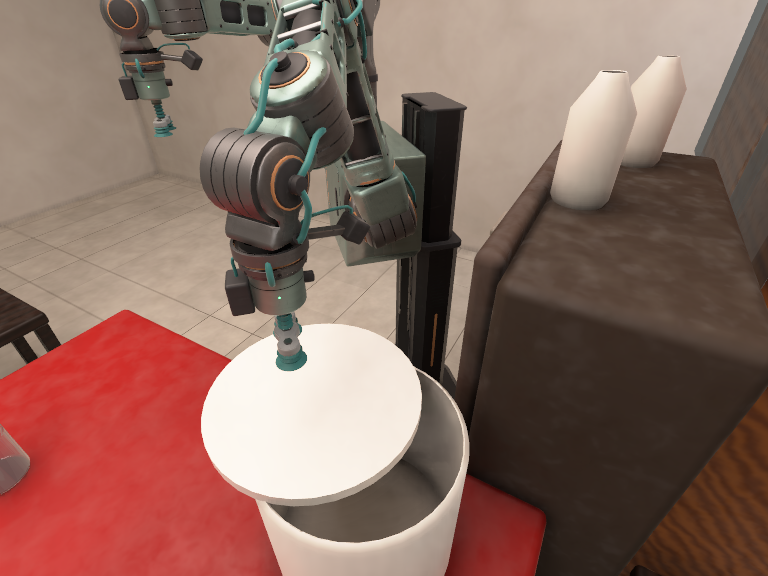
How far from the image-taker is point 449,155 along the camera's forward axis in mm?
916

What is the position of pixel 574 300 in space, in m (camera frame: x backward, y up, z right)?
(-0.451, -0.014, 0.213)

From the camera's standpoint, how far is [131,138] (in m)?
3.880

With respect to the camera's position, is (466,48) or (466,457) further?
(466,48)

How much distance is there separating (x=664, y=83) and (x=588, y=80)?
1.551m

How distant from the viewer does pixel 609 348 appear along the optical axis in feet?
1.476

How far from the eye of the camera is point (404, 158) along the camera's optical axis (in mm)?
824

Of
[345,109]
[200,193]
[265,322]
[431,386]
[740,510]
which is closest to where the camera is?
[345,109]

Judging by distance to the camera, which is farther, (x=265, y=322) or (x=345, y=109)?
(x=265, y=322)

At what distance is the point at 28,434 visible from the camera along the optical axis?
759mm

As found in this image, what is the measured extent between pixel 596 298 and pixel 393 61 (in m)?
2.436

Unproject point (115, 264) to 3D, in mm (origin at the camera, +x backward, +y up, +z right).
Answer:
(-2721, 158, -1810)

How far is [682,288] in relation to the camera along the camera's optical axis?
46.2cm

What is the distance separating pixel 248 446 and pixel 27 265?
3.215 m

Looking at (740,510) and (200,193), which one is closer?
(740,510)

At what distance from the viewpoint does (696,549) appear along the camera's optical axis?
0.924 metres

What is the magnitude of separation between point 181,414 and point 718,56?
2428mm

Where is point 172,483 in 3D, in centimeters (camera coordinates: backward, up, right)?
(-68.0, -32.9, -35.6)

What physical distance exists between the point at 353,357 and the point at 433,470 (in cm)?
24.7

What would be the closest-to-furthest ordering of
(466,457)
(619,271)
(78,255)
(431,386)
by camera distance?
(466,457) → (619,271) → (431,386) → (78,255)

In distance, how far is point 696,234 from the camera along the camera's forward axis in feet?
1.873

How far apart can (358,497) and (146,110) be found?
434.4 centimetres

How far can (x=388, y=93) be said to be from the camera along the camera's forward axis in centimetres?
256.2
